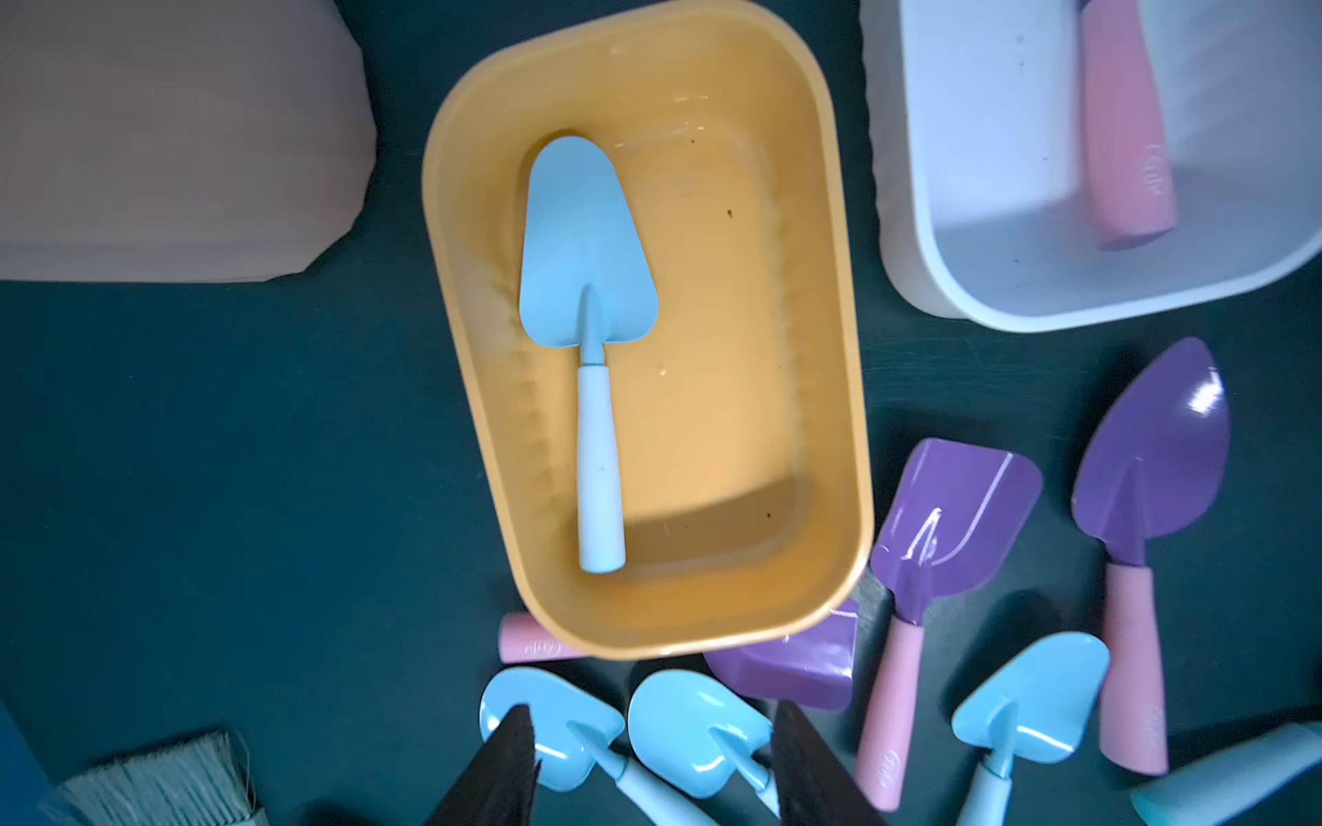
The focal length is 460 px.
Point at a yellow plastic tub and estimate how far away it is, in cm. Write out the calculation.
Location: (690, 84)
Endpoints: (460, 362), (851, 298)
Span in pixels = sqrt((851 - 460)^2 + (362 - 298)^2) = 396 px
Actual span ≈ 16.6 cm
Depth = focal length * actual span / span in pixels = 460 * 16.6 / 396 = 19.3 cm
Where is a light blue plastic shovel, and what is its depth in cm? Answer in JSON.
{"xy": [589, 305], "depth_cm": 24.5}
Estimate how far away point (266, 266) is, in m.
0.221
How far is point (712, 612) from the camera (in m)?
0.240
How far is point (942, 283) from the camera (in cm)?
18.5
